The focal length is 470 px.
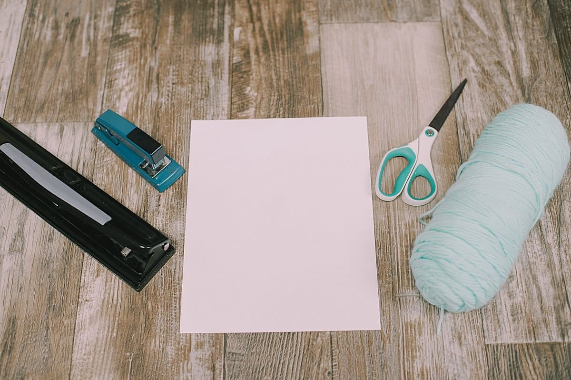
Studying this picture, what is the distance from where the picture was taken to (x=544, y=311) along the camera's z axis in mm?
711

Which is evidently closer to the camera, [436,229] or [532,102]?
[436,229]

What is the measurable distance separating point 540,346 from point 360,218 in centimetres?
32

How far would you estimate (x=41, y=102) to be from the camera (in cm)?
87

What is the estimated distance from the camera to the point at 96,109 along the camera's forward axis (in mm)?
858

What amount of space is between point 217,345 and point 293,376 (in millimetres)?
121

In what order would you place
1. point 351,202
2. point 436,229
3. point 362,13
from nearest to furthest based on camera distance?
point 436,229 < point 351,202 < point 362,13

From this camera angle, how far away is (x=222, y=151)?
0.82 m

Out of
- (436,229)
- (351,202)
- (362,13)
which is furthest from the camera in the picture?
(362,13)

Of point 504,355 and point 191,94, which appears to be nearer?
point 504,355

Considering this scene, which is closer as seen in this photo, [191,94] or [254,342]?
[254,342]

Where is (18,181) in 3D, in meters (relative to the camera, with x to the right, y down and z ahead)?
(-0.43, -0.01, 0.77)

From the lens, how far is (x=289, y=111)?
85cm

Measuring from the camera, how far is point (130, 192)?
792 millimetres

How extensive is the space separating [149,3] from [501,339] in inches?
34.3

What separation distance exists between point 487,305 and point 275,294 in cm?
32

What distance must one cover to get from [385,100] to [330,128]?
0.12 meters

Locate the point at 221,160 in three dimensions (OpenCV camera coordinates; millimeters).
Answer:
(-110, -51, 813)

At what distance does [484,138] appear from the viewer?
2.44ft

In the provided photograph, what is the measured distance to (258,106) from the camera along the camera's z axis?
853 millimetres

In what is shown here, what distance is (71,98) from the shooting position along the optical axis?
2.85 ft

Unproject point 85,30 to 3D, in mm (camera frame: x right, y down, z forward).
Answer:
(-391, -313, 927)

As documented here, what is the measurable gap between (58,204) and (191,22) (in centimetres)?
44
